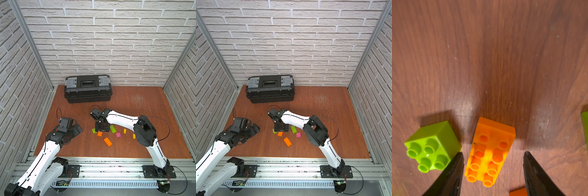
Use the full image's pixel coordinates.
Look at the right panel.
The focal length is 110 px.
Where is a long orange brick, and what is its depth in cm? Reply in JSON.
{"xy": [490, 152], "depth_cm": 9.2}
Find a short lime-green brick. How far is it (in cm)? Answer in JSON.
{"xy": [432, 147], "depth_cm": 8.2}
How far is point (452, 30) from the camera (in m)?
0.07
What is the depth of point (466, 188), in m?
0.13
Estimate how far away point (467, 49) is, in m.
0.08
